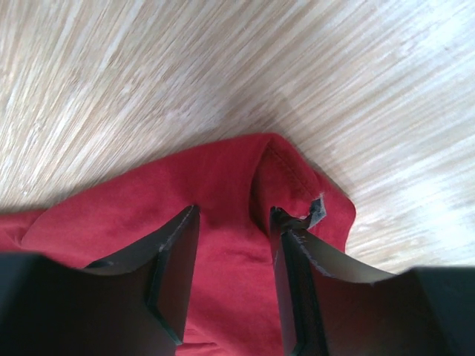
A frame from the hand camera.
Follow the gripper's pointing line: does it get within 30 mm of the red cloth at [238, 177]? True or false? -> true
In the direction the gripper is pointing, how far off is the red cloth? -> 13 mm
